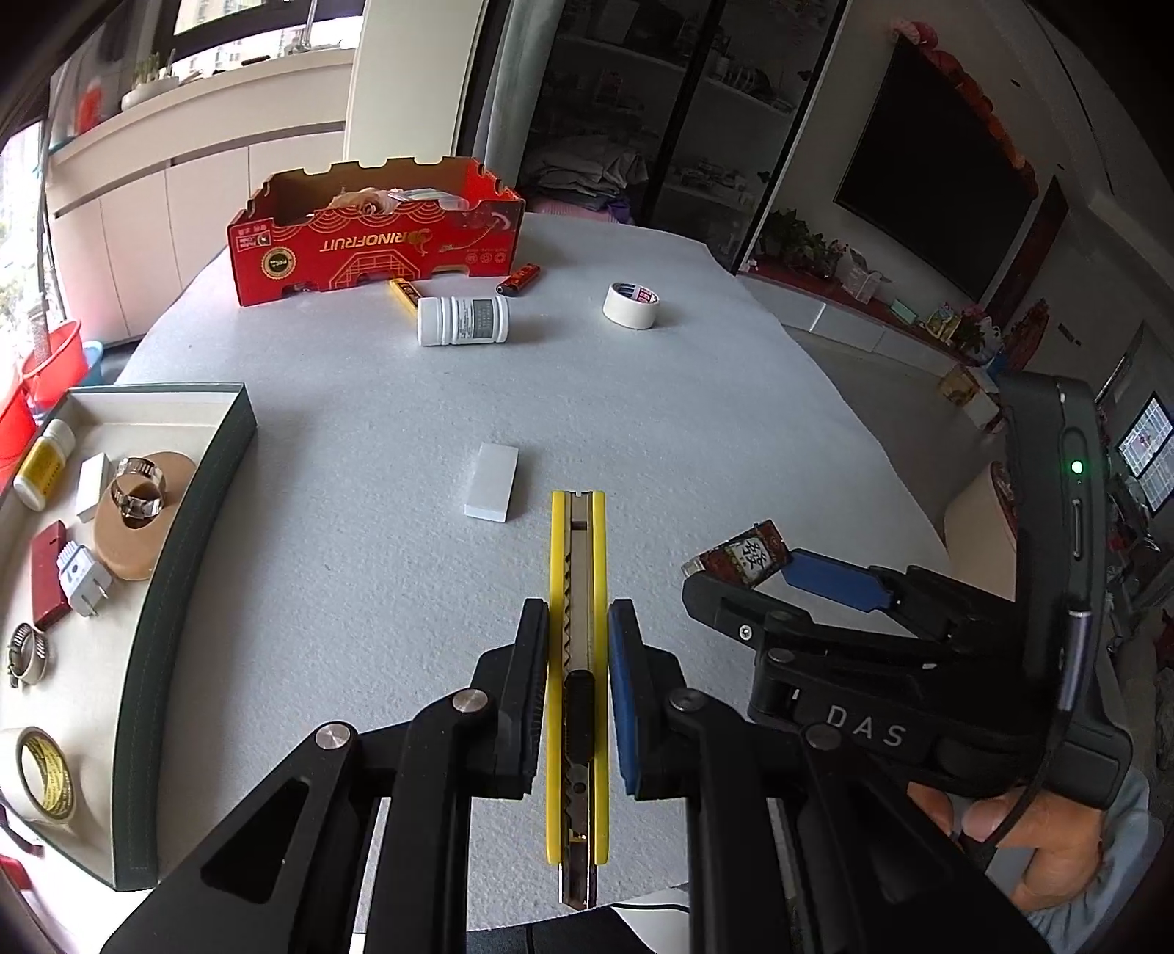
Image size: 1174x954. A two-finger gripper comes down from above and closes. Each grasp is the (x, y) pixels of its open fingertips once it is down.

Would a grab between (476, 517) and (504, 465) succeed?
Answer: No

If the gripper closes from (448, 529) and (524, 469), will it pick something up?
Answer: No

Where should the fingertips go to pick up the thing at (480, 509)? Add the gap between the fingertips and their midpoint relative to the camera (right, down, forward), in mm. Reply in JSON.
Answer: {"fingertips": [[454, 478], [529, 492]], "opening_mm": 44, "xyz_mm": [-48, -9, 256]}

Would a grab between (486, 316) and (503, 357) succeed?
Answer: Yes

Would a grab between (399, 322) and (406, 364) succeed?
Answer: No

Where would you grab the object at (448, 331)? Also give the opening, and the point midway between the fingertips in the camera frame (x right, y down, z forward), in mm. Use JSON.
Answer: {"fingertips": [[406, 338], [516, 338]], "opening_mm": 87, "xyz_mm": [-89, -128, 329]}

